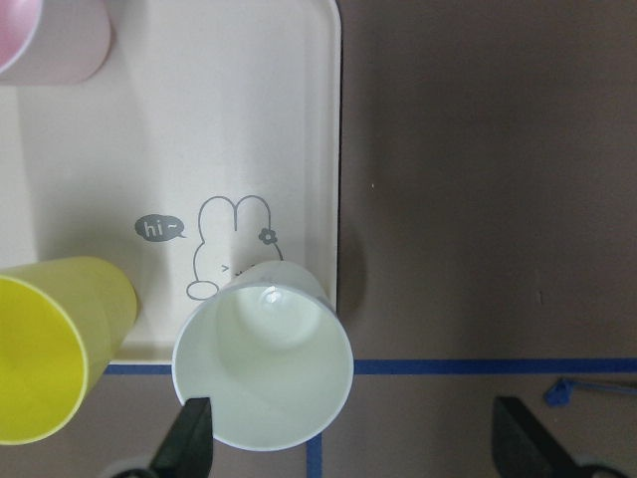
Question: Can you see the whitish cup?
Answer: Yes

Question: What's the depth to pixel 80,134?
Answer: 259 millimetres

